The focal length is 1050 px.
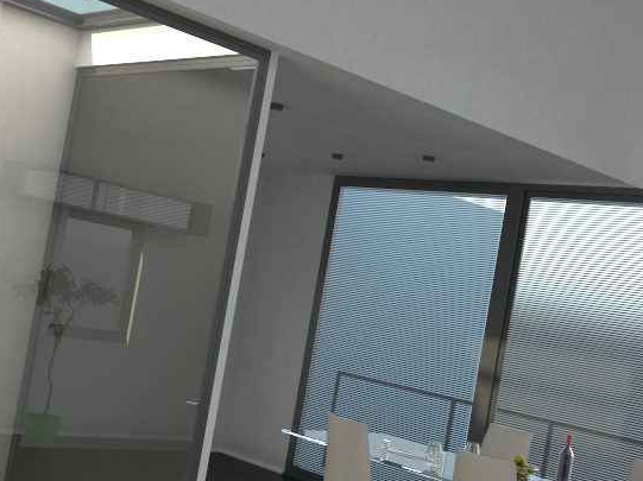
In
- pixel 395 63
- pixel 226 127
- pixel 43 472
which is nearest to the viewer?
pixel 43 472

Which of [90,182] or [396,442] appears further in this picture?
[396,442]

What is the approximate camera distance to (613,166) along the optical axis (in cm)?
704

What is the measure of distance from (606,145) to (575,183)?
0.65m

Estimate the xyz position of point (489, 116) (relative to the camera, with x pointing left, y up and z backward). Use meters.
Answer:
(-0.96, 0.71, -6.06)

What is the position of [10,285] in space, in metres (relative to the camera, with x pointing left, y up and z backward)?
(1.25, -0.18, -4.24)

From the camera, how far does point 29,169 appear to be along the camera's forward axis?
4.26m

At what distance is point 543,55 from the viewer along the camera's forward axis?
20.9 feet

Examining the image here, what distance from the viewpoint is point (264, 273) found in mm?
9903

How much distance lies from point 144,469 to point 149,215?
3.79 feet

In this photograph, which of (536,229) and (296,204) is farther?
(296,204)

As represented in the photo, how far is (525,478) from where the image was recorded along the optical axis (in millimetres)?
5748

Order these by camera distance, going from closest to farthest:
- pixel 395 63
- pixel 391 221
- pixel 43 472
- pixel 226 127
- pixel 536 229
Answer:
pixel 43 472, pixel 226 127, pixel 395 63, pixel 536 229, pixel 391 221

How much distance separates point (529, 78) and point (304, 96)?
1.36 metres

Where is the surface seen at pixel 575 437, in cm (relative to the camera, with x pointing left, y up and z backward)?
(-177, -137, -730)

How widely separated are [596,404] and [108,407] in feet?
12.9

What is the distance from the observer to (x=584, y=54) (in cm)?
669

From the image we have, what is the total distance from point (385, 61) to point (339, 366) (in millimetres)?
4119

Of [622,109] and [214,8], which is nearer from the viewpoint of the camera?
[214,8]

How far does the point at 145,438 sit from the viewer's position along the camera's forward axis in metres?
4.75

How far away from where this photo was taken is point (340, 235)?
926cm

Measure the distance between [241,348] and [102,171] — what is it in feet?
18.4

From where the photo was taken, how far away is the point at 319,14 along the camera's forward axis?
5.09 m
